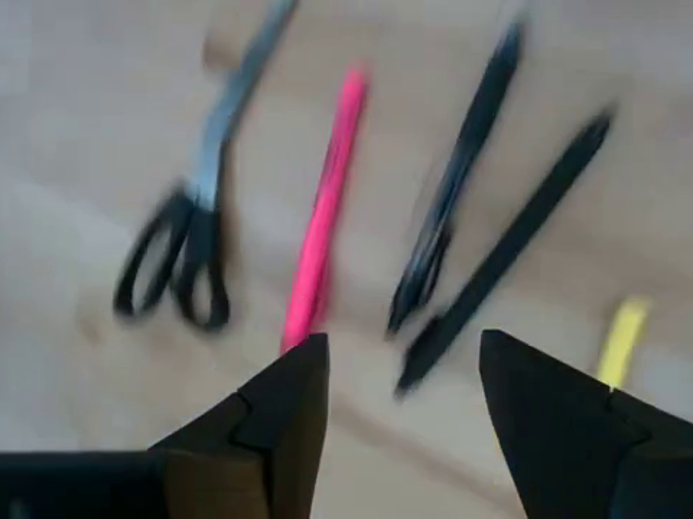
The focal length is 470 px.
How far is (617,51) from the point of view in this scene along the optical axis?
6.57 inches

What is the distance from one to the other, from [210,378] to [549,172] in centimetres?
19.0

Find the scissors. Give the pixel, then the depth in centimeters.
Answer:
(189, 237), 23.3 centimeters

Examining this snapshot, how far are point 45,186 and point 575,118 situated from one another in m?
0.286

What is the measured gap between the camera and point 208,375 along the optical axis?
24.6 cm

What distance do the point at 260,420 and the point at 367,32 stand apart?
0.182 meters

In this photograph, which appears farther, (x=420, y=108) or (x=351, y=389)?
(x=351, y=389)

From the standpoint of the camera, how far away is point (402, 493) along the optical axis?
0.692 feet

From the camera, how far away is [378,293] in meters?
0.208

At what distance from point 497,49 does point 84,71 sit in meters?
0.221

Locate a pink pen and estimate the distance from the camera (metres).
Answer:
[327, 202], 0.209 metres

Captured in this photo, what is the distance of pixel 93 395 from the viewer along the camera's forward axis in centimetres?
27.9

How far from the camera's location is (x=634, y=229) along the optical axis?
169mm

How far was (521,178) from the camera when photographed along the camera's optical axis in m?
0.182

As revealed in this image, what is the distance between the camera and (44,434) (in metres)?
0.297

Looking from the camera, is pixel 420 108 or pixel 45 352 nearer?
pixel 420 108

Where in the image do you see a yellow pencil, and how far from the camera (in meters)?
(622,339), 0.171 meters

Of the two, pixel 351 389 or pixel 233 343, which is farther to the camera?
pixel 233 343

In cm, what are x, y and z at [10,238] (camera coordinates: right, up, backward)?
(-20.9, 1.3, -29.5)

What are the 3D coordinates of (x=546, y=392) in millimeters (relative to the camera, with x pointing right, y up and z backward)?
(33, -22, -75)
